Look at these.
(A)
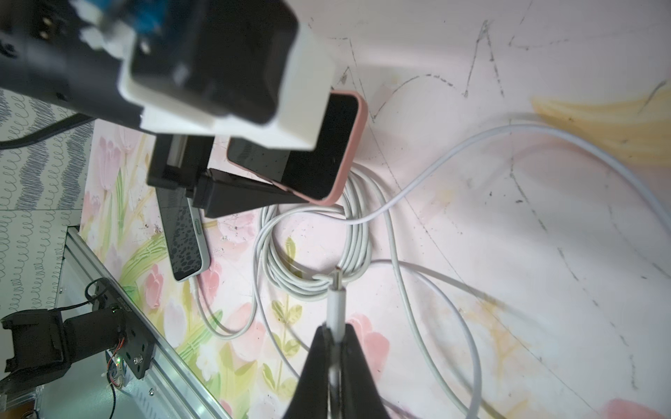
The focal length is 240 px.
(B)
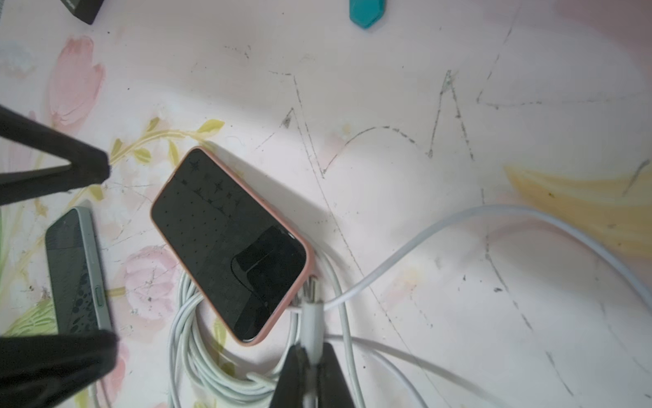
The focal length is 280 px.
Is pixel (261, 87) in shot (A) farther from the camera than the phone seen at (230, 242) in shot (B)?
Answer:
No
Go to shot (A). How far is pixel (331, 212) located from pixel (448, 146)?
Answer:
4.4 inches
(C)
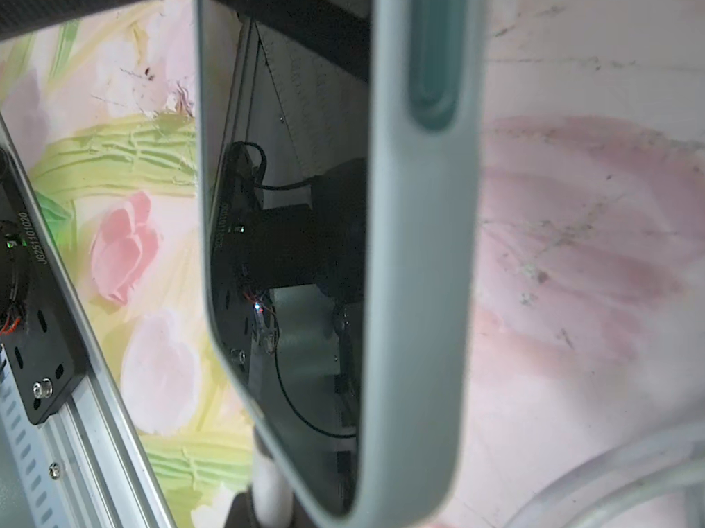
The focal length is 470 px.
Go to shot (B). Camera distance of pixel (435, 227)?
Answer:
6.8 inches
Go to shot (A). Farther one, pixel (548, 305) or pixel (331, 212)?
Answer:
Pixel (331, 212)
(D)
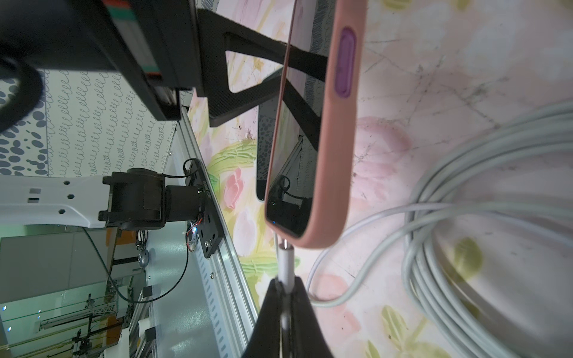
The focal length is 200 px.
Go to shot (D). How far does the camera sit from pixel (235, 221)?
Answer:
12.3 inches
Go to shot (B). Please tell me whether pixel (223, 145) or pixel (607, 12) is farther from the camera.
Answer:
Pixel (223, 145)
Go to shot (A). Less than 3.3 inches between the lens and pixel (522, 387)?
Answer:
No
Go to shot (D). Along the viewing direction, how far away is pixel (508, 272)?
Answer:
4.1 inches
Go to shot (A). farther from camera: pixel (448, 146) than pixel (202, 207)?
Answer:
Yes
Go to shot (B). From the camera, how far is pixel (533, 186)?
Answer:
6.3 inches
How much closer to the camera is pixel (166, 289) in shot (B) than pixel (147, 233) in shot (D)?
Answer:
21.0 inches
